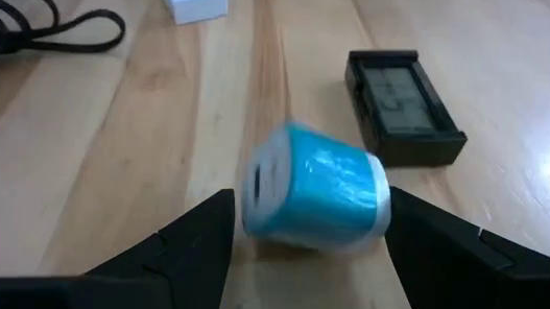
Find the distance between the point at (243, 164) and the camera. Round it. Around 0.14 m.
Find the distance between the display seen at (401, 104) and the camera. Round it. Around 0.14 m.
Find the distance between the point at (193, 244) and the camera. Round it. Around 0.07 m.
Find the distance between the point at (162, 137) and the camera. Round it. Around 0.15 m.
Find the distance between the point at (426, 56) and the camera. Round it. Around 0.19 m.
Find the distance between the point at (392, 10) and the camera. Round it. Around 0.23 m.
